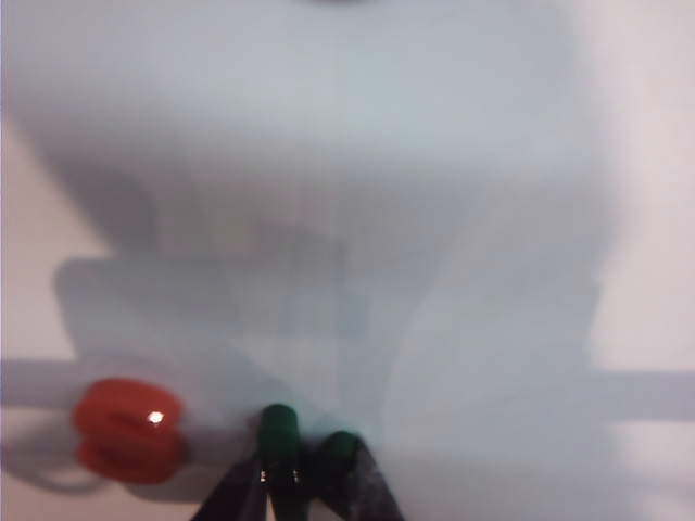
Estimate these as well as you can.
orange letter magnet (x, y): (126, 431)
point (455, 340) camera range: 3.4 inches.
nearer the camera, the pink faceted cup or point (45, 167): Not in view.
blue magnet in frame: No.
